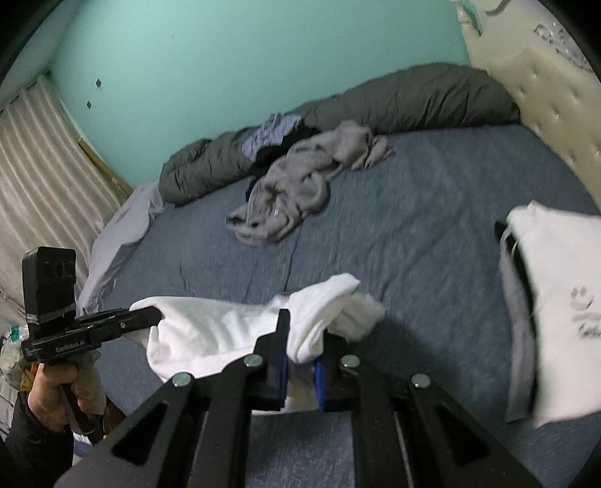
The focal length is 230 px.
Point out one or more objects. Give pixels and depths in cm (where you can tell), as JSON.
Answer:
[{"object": "white garment", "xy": [210, 330]}, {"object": "long grey bolster", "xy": [413, 101], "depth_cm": 59.2}, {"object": "crumpled grey garment", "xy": [297, 188], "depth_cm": 61.4}]

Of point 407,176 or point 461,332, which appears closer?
point 461,332

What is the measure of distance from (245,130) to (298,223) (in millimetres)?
697

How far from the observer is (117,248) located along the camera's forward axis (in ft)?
3.438

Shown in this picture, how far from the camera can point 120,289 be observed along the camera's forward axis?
88.6cm

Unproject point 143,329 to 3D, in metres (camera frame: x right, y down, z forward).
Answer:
(-0.138, 0.066, 0.165)

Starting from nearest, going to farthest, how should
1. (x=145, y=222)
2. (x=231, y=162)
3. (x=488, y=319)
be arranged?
(x=488, y=319) < (x=231, y=162) < (x=145, y=222)

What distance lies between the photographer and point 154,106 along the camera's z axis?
103.5 cm

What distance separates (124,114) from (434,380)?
2.044m

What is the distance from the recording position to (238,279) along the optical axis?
59.3cm

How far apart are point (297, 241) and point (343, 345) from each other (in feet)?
1.663

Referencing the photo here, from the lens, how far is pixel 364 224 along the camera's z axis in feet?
1.741

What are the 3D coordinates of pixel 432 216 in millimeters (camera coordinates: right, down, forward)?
(301, -89, 454)

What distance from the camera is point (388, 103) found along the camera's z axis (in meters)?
0.641

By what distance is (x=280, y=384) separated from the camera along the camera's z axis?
2.78 inches

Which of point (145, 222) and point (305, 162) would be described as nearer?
point (305, 162)

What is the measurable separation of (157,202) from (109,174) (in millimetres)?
870

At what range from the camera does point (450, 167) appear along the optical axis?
1.685 ft
